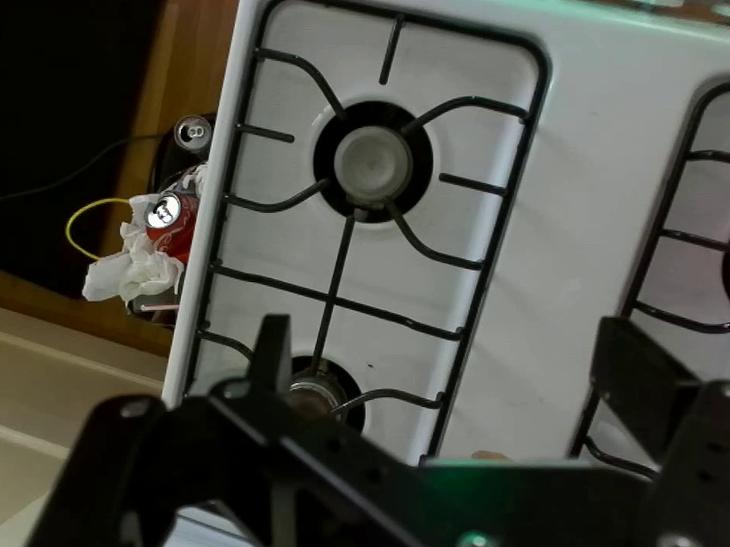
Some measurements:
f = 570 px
Q1. How far is pixel (263, 286) away from pixel (728, 201)? [centimeters] Number only.
A1. 36.4

Q2. How far is pixel (222, 311) away from pixel (415, 327)? [centimeters] Number only.
A2. 17.6

Q3. How far is pixel (104, 358) away from pixel (507, 63)? [centimeters] Number only.
A3. 122.2

Q4. Pixel (263, 286) or pixel (104, 358): which one is nearer the camera?
A4. pixel (263, 286)

Q5. How far is pixel (728, 201) from me, looking through this camera? [centimeters] Number only.
A5. 42.2

Q6. What depth does the camera see pixel (415, 327) at? [centimeters] Number only.
A6. 44.6

